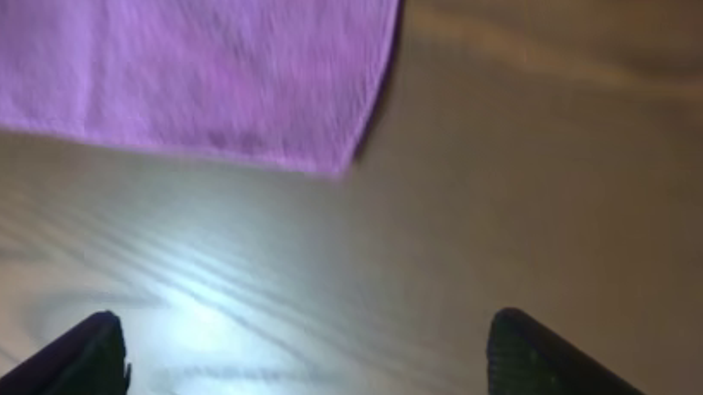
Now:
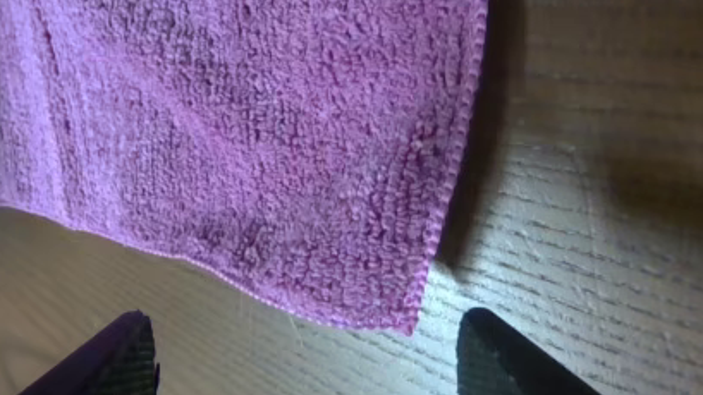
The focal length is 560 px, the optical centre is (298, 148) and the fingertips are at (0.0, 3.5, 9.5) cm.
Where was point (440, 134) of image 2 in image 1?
[366, 89]
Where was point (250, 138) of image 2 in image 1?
[260, 94]
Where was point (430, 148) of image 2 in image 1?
[360, 101]
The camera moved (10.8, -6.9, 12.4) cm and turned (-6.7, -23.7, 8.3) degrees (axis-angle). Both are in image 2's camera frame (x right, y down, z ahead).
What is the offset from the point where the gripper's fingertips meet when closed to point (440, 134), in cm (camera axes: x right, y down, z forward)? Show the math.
Match in image 1: (366, 89)
Lens distortion: small
With the camera's turn undone = (366, 89) rotated by (6.7, 23.7, -8.3) degrees = (617, -23)
Parallax in x = 617 - 440 = 177 px
Pixels from centre = 617 - 298 = 319 px
Depth = (focal length * move right - pixels from centre * move ahead) / parallax = (560 * 10.8 - 319 * 12.4) / 177 = (6048 - 3955.6) / 177 = 2092.4 / 177 = 11.8 cm
Right of the camera = (x - centre x) * depth / focal length = (440 - 298) * 11.8 / 560 = 3.0 cm
Down from the camera = (y - centre y) * depth / focal length = (134 - 148) * 11.8 / 560 = -0.3 cm
From the fingertips = (right, down, depth) - fingertips = (3.0, -0.3, 11.8) - (0.0, 3.5, 9.5) = (3.0, -3.8, 2.3) cm
Between the fingers? no
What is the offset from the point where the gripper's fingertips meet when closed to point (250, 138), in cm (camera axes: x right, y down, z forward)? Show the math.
Match in image 1: (260, 94)
Lens distortion: small
With the camera's turn undone = (260, 94) rotated by (6.7, 23.7, -8.3) degrees = (487, 10)
Parallax in x = 487 - 250 = 237 px
Pixels from centre = 487 - 298 = 189 px
Depth = (focal length * move right - pixels from centre * move ahead) / parallax = (560 * 10.8 - 189 * 12.4) / 237 = (6048 - 2343.6) / 237 = 3704.4 / 237 = 15.6 cm
Right of the camera = (x - centre x) * depth / focal length = (250 - 298) * 15.6 / 560 = -1.3 cm
Down from the camera = (y - centre y) * depth / focal length = (138 - 148) * 15.6 / 560 = -0.3 cm
From the fingertips = (right, down, depth) - fingertips = (-1.3, -0.3, 15.6) - (0.0, 3.5, 9.5) = (-1.3, -3.8, 6.1) cm
Between the fingers? no
